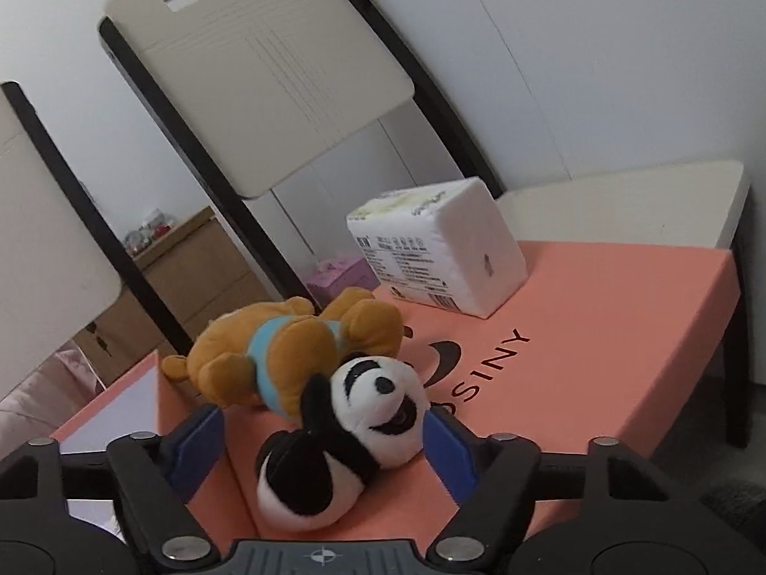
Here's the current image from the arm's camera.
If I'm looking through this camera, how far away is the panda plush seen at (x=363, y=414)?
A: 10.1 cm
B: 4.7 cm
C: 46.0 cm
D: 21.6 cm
D
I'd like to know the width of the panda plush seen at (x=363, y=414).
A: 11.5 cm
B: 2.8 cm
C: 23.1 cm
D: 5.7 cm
D
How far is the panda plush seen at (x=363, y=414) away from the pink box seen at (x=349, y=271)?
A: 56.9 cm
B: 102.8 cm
B
